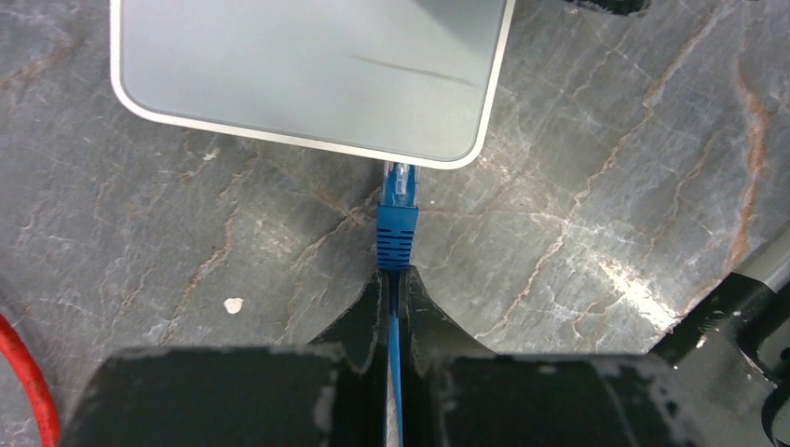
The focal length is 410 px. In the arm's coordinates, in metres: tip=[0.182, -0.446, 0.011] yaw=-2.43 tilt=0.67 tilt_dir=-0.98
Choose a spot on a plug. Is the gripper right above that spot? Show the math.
Plug: at (396, 210)
Going straight down, the gripper lands at: (395, 271)
Offset right in the picture: about -0.001 m
Offset up in the picture: about 0.027 m
Picture right, in the arm's axes = (cos(yaw), sin(yaw)) = (cos(-2.43), sin(-2.43)) = (-0.757, -0.653)
Picture up, in the arm's axes = (-sin(yaw), cos(yaw)) = (0.653, -0.757)
Move = offset right * picture right + offset up * picture up = -0.001 * (-0.757, -0.653) + 0.027 * (0.653, -0.757) = (0.018, -0.020) m
New position = tip + move = (0.182, -0.446) + (0.018, -0.020) = (0.200, -0.466) m
Distance to move = sqrt(0.018^2 + (-0.020)^2) = 0.027 m
Lined up (within 0.02 m)? 0.027 >= 0.02, so no
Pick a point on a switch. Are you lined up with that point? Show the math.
Switch: at (307, 74)
Going straight down, the gripper lands at: (395, 271)
Offset right in the picture: about -0.026 m
Offset up in the picture: about 0.067 m
Picture right, in the arm's axes = (cos(yaw), sin(yaw)) = (cos(-2.43), sin(-2.43)) = (-0.757, -0.653)
Picture up, in the arm's axes = (-sin(yaw), cos(yaw)) = (0.653, -0.757)
Move = offset right * picture right + offset up * picture up = -0.026 * (-0.757, -0.653) + 0.067 * (0.653, -0.757) = (0.063, -0.034) m
New position = tip + move = (0.182, -0.446) + (0.063, -0.034) = (0.245, -0.480) m
Distance to move = sqrt(0.063^2 + (-0.034)^2) = 0.072 m
Lined up (within 0.02 m)? 0.072 >= 0.02, so no
